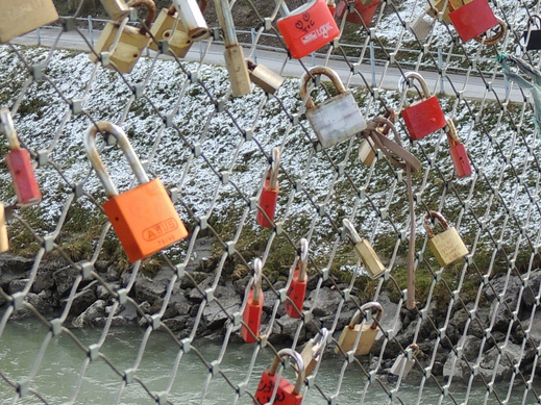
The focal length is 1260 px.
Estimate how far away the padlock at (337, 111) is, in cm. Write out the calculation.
Opposite edges: (310, 67), (346, 139)
Actual size ≈ 8.8 cm
Size in pixels = √((346 − 310)² + (139 − 67)²) = 80 px
Distance from the camera = focal length × actual size / size in pixels = 1260 × 8.8 / 80 = 138.6 cm
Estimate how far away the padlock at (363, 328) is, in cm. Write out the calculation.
Opposite edges: (379, 303), (346, 353)
Actual size ≈ 7.3 cm
Size in pixels = √((379 − 346)² + (353 − 303)²) = 60 px
Distance from the camera = focal length × actual size / size in pixels = 1260 × 7.3 / 60 = 153.3 cm
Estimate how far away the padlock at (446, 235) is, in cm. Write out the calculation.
Opposite edges: (429, 211), (456, 263)
Actual size ≈ 7.5 cm
Size in pixels = √((456 − 429)² + (263 − 211)²) = 59 px
Distance from the camera = focal length × actual size / size in pixels = 1260 × 7.5 / 59 = 160.2 cm
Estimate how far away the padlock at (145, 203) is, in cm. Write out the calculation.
Opposite edges: (96, 122), (159, 249)
Actual size ≈ 12.2 cm
Size in pixels = √((159 − 96)² + (249 − 122)²) = 142 px
Distance from the camera = focal length × actual size / size in pixels = 1260 × 12.2 / 142 = 108.3 cm
